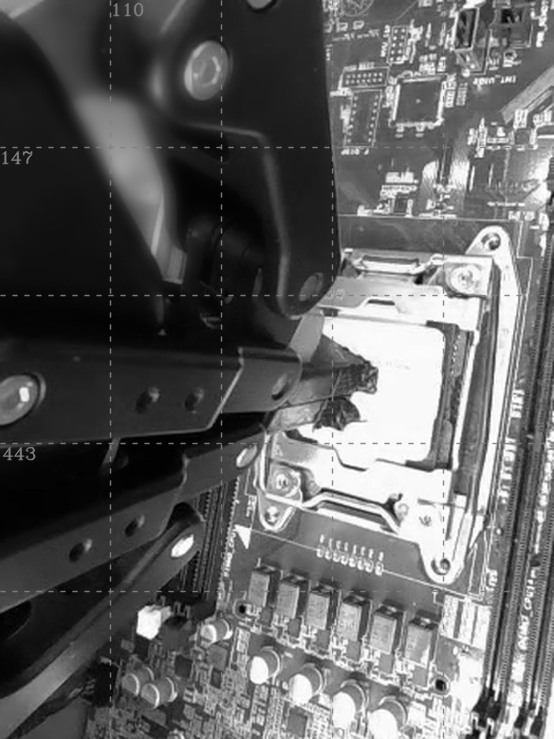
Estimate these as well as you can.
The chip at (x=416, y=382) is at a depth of 19 cm.
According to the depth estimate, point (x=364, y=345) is 19 cm from the camera.
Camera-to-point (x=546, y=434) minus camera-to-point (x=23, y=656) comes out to 8 cm.
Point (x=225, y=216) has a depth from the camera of 11 cm.
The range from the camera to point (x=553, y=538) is 17 cm.
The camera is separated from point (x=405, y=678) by 19 cm.
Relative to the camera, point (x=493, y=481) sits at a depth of 18 cm.
